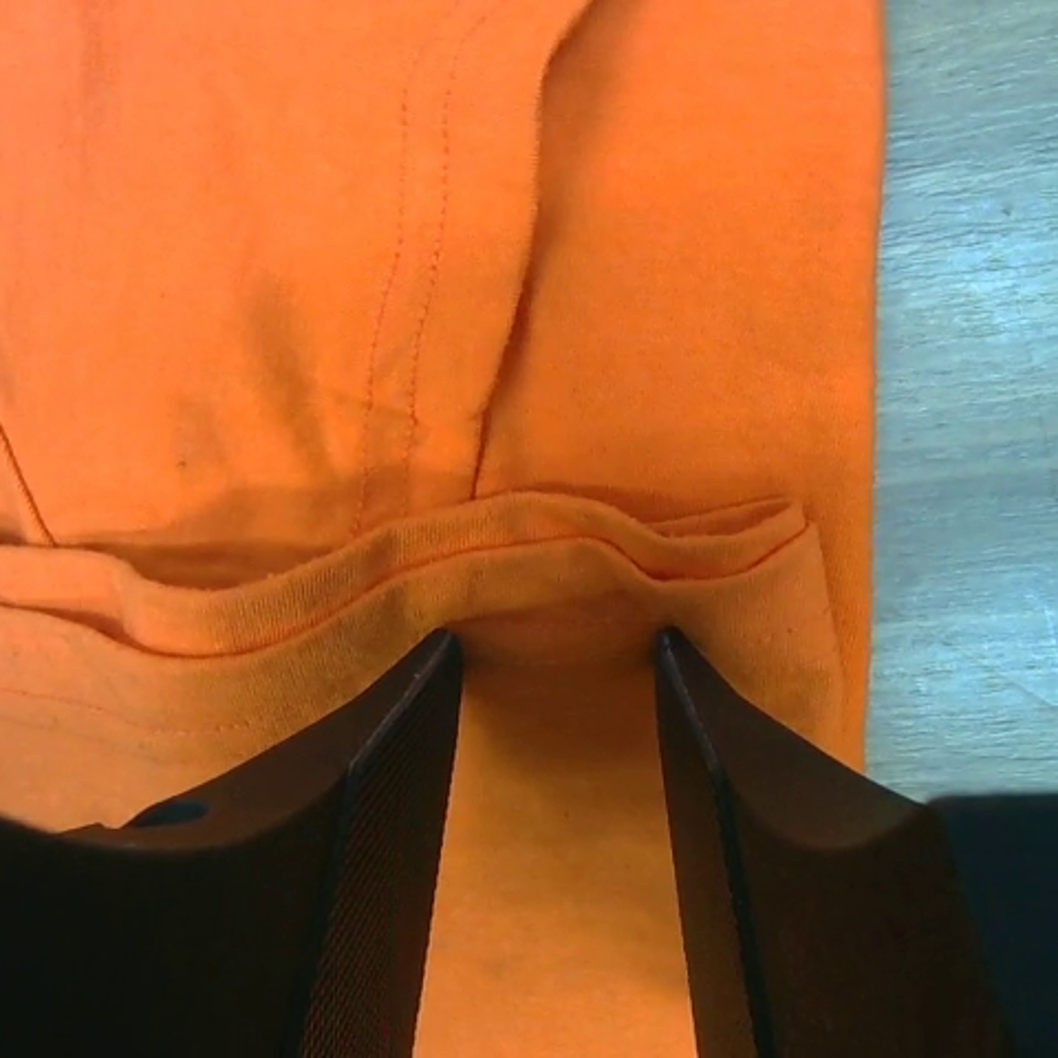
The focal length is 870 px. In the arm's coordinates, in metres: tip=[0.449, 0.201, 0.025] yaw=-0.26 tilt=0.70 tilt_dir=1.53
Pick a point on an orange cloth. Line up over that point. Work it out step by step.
Orange cloth: at (320, 331)
Where the gripper would land: (552, 648)
Error right in the picture ~ -0.038 m
Error up in the picture ~ 0.054 m
Picture right, in the arm's axes = (cos(yaw), sin(yaw)) = (cos(-0.26), sin(-0.26)) = (0.966, -0.257)
Picture up, in the arm's axes = (-sin(yaw), cos(yaw)) = (0.257, 0.966)
Move = error right * picture right + error up * picture up = -0.038 * (0.966, -0.257) + 0.054 * (0.257, 0.966) = (-0.023, 0.062) m
New position = tip + move = (0.449, 0.201) + (-0.023, 0.062) = (0.426, 0.263) m
Distance to move = sqrt((-0.023)**2 + 0.062**2) = 0.066 m
Lined up before the move (within 0.02 m)? 0.066 >= 0.02, so no
